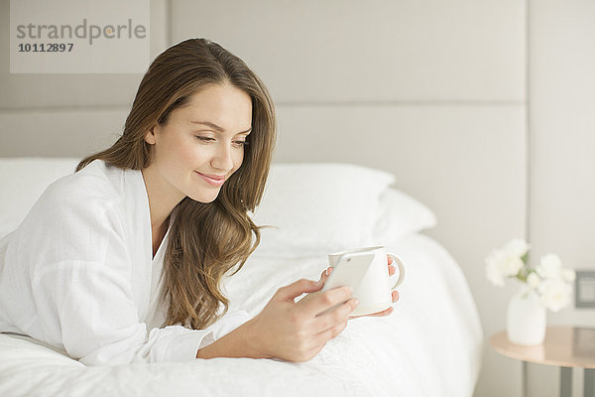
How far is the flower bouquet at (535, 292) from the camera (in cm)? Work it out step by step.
Opposite edges: (523, 239), (523, 346)
True span: about 32.5 cm
Span in pixels = 346 - 239 = 107 px
Focal length: about 620 px
Depth = focal length * true span / span in pixels = 620 * 32.5 / 107 = 188.3 cm
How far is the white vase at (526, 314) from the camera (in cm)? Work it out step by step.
Opposite edges: (525, 289), (525, 346)
True span: about 17.3 cm
Span in pixels = 346 - 289 = 57 px
Depth = focal length * true span / span in pixels = 620 * 17.3 / 57 = 188.2 cm
